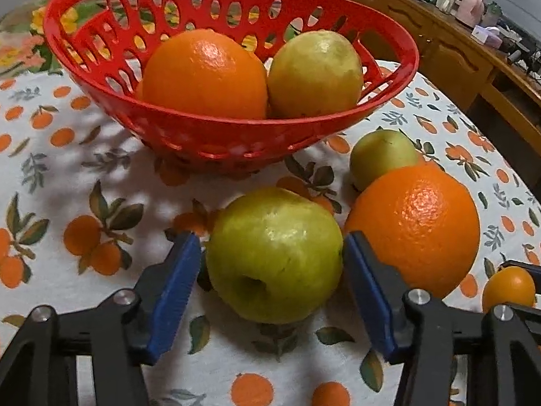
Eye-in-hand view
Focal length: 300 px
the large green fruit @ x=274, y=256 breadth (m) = 0.059
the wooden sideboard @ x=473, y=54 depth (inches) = 41.5
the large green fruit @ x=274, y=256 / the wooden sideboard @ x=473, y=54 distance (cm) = 137.7
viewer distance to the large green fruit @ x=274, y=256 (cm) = 10.9
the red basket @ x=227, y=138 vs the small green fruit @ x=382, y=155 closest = red basket
